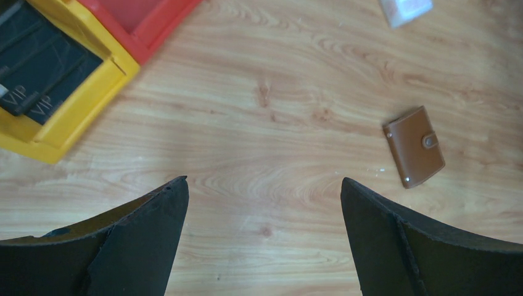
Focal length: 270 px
Prompt: Which half of the photo could you skip when looking for the brown cover at (411, 137), right or left?
Response: left

Prompt: Which side edge, right or left, would the yellow bin at (42, 142) leave the frame through if it took the longest horizontal path out?
Response: right

